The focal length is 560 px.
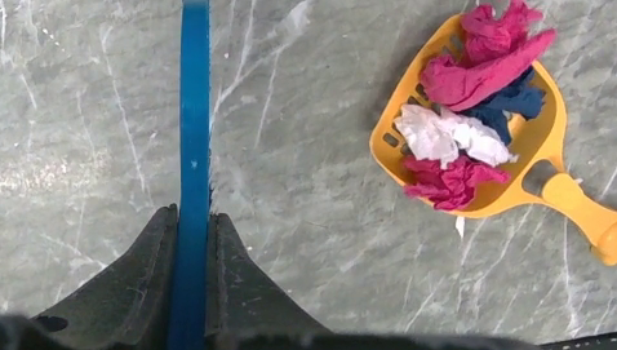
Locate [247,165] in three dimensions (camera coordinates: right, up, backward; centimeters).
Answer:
(-3.9, 0.6, -34.5)

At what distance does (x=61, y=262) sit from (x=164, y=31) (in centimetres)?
15.7

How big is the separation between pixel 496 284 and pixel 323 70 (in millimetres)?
212

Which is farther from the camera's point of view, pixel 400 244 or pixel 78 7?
pixel 400 244

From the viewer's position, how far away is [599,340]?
1.580 ft

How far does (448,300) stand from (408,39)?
0.635ft

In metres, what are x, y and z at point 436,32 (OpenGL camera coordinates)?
(0.073, 0.082, -0.334)

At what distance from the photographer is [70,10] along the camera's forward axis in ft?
0.933

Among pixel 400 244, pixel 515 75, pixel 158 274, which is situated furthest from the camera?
pixel 400 244

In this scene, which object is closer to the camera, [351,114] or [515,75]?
[515,75]

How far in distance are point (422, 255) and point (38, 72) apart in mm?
279

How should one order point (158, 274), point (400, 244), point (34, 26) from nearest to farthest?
point (158, 274), point (34, 26), point (400, 244)

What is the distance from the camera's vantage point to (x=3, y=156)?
0.982 ft

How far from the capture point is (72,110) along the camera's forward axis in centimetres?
30.2

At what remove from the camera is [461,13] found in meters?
0.352

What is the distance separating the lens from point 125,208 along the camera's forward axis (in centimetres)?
33.2

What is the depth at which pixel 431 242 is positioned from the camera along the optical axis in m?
0.404

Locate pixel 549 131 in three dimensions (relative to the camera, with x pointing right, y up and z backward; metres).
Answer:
(0.138, 0.026, -0.349)

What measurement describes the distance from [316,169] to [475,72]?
11.0 centimetres

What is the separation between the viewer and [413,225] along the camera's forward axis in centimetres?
39.5

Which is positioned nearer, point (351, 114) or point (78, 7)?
point (78, 7)

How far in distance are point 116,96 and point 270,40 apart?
9.5cm

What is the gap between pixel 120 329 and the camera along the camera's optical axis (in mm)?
71
